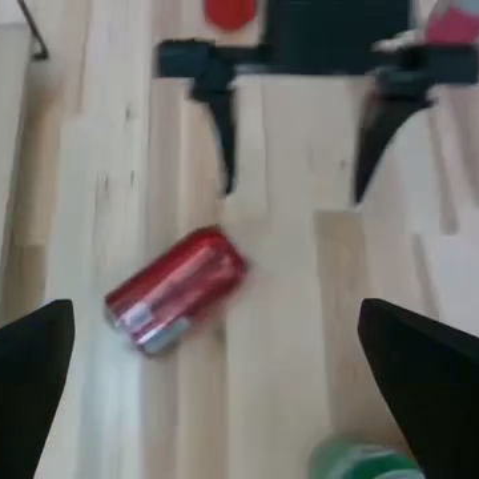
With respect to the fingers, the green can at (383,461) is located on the right.
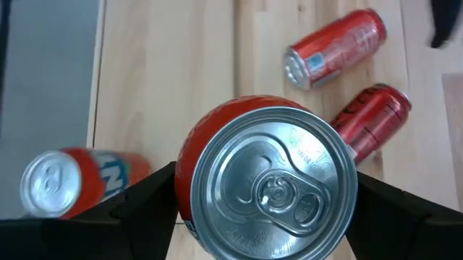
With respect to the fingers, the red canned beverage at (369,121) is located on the right.
